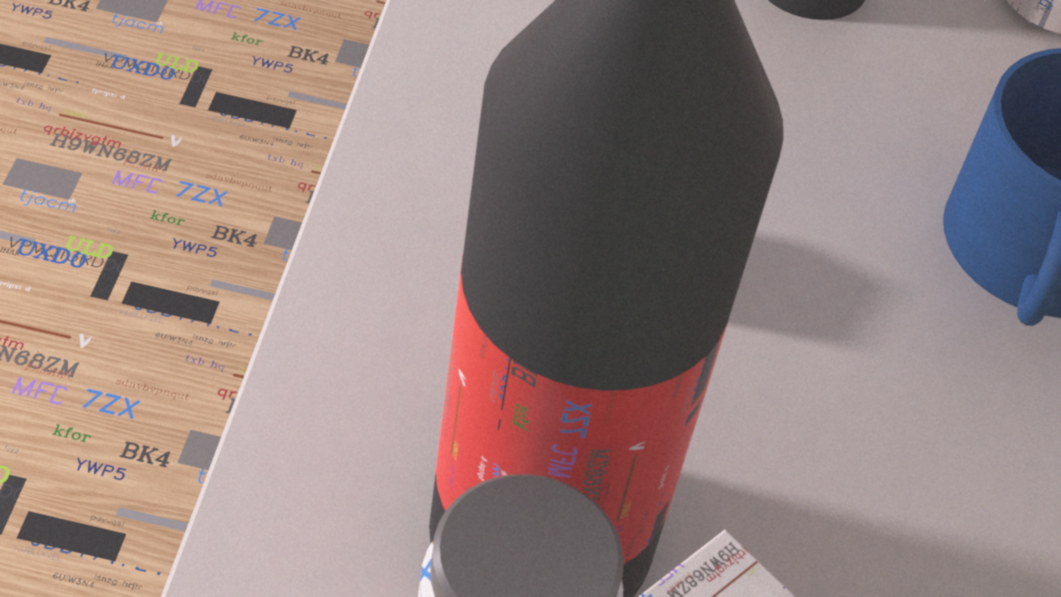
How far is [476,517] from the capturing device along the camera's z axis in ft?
1.80

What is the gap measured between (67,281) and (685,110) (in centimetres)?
112.5

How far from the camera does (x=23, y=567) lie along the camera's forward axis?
53.48 inches

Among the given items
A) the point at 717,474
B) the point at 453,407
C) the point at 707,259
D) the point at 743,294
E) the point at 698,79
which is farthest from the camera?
the point at 743,294

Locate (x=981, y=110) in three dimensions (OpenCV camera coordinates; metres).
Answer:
(0.218, -0.091, 0.883)

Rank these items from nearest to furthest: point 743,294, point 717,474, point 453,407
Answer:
point 453,407 → point 717,474 → point 743,294

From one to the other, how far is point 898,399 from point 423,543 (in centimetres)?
21.4

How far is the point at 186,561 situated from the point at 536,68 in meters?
0.28

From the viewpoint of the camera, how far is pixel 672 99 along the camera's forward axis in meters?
0.49

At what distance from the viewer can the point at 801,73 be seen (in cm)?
88.5

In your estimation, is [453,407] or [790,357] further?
[790,357]

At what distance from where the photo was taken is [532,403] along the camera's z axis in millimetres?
574

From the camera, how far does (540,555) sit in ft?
1.78

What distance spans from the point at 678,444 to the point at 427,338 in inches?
7.03

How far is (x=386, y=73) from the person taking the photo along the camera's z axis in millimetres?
855

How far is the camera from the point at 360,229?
793mm

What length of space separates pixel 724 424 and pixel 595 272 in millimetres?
247

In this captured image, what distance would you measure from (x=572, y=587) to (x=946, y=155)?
1.318 ft

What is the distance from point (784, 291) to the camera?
798mm

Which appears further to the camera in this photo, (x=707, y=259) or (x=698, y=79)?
(x=707, y=259)

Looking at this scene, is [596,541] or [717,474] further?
[717,474]

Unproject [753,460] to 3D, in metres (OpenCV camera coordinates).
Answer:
(0.090, 0.066, 0.740)

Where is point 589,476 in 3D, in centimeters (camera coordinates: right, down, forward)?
(1.9, 5.8, 59.9)
